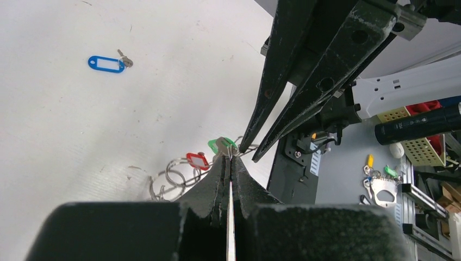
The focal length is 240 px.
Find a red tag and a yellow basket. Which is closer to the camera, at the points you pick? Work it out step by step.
Red tag: at (195, 159), depth ≈ 39.3 cm
Yellow basket: at (419, 151), depth ≈ 77.2 cm
Depths: 39.3 < 77.2
Closer: red tag
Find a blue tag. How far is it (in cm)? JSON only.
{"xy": [93, 59], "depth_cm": 34.7}
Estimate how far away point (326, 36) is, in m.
0.136
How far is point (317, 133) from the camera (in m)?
0.582
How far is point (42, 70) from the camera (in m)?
0.310
